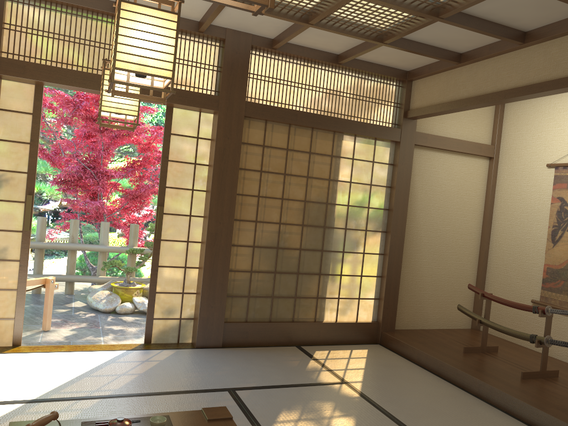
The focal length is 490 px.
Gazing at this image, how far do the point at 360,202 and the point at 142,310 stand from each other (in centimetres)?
309

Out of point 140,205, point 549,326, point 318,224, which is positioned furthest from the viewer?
point 140,205

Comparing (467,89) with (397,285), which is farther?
(397,285)

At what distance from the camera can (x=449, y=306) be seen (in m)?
5.85

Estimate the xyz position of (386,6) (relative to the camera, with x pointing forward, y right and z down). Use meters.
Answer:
(3.62, 0.76, -1.52)

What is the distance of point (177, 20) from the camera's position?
1828 millimetres

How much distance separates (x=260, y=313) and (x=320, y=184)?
4.76 feet

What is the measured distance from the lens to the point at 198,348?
15.1 feet

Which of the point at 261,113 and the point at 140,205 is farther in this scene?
the point at 140,205

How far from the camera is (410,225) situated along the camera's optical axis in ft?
18.3

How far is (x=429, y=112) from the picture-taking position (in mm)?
5007

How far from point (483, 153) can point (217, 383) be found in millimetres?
4062

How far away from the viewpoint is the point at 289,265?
504 cm

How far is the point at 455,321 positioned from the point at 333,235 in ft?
6.52

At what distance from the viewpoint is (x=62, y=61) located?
4117mm

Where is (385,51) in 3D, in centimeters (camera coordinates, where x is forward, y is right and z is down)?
(476, 98, -156)

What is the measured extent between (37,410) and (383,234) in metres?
3.69

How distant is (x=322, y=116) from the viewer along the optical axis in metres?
4.98

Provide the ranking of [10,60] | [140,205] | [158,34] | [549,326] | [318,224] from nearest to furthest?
[158,34] < [10,60] < [549,326] < [318,224] < [140,205]

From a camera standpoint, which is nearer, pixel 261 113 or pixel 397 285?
pixel 261 113

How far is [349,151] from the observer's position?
523 cm

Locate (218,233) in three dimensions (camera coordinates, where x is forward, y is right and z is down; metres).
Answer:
(4.63, -0.62, 0.19)

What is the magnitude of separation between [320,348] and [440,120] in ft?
9.48
